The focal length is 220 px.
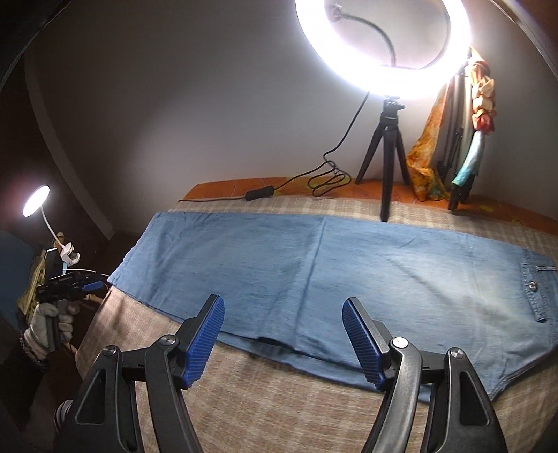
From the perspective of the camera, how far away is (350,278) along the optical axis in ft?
0.845

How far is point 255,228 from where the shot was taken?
15.65 inches

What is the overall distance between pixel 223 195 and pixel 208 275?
255 millimetres

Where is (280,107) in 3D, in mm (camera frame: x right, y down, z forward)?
(-1, -267, 371)

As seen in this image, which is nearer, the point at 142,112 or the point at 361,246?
the point at 361,246

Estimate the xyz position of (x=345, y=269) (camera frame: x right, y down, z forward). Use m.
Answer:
(0.084, 0.038, 0.269)

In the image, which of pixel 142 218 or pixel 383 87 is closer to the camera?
pixel 383 87

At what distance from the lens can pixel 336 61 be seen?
0.206 m

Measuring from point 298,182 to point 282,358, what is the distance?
37.1 centimetres

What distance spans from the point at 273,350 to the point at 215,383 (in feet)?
0.289

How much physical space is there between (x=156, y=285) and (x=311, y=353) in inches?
12.20

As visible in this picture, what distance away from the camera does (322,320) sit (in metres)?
0.224

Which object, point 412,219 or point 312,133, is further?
point 312,133

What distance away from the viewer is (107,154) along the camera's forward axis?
71.0 centimetres

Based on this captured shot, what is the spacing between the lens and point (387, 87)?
22.3 cm

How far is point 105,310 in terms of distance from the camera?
0.337 metres

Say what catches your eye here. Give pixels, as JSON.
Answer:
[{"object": "grey glove", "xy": [42, 322]}]

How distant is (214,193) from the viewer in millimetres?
548
